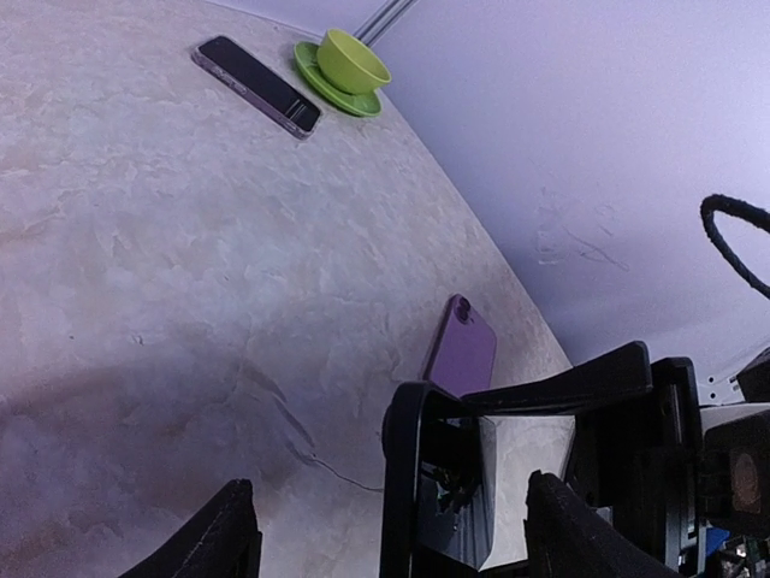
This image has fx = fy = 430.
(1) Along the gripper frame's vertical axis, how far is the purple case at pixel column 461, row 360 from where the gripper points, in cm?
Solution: 13.9 cm down
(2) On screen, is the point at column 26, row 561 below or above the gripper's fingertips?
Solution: Below
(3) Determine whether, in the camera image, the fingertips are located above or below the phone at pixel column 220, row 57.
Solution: Below
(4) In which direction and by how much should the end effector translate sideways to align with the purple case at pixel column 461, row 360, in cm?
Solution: 6.9 cm to the right
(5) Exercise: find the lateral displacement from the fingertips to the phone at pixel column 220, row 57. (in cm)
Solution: 16.2 cm to the left
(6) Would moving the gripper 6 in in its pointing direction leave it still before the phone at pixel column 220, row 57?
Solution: Yes
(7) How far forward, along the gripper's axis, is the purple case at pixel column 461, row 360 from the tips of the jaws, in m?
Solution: 0.253 m
